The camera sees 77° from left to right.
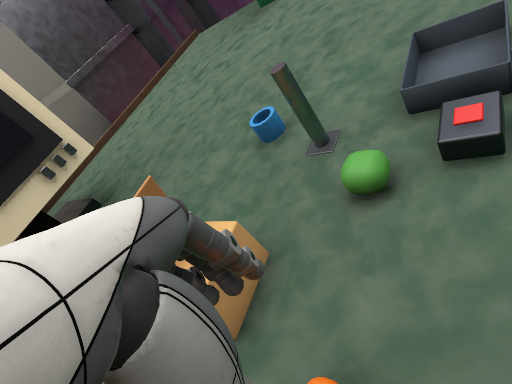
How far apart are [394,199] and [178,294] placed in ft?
1.161

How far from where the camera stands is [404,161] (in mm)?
414

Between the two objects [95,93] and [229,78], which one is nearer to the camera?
[229,78]

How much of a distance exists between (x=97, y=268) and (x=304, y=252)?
0.357 meters

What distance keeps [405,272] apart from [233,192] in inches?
13.40

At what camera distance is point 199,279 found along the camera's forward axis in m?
0.211

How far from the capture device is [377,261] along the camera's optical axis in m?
0.347

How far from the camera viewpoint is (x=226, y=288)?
21.5 cm

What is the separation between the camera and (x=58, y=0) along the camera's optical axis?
1936 mm

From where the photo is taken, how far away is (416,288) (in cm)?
30.7

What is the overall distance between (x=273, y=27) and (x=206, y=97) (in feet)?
1.170

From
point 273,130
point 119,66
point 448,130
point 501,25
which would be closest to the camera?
point 448,130

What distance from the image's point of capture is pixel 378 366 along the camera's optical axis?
28.3cm

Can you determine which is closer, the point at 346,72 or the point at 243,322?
the point at 243,322

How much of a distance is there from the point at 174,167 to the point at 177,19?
6.783 feet

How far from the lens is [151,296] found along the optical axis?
0.270ft

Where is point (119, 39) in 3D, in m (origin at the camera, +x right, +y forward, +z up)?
(-0.930, 2.193, 1.039)

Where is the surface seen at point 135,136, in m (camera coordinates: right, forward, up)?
(-0.457, 1.222, 0.211)

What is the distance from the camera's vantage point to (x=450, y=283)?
293 millimetres

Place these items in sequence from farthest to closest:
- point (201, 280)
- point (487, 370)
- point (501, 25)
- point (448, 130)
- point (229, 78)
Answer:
point (229, 78)
point (501, 25)
point (448, 130)
point (487, 370)
point (201, 280)

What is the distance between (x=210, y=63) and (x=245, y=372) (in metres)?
1.194

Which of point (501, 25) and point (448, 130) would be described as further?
point (501, 25)

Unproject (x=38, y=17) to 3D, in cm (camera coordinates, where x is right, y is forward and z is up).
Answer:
(-124.9, 184.8, 100.2)
